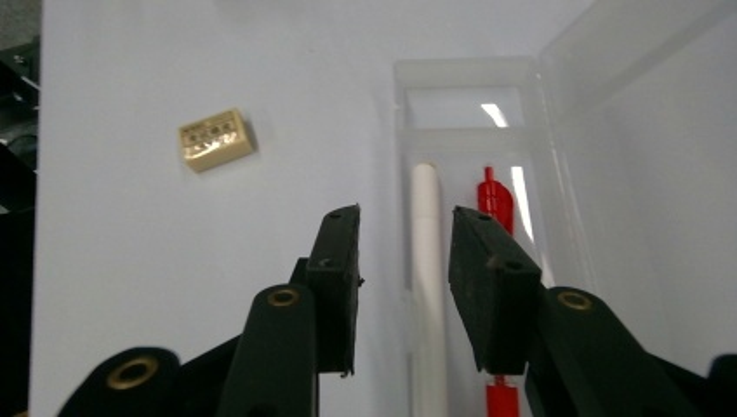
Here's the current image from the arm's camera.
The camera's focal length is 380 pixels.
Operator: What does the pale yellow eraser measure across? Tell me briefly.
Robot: Probably around 31mm.
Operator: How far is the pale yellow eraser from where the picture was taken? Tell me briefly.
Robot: 188mm from the camera.
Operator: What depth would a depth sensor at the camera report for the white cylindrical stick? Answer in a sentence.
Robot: It's about 145mm away.
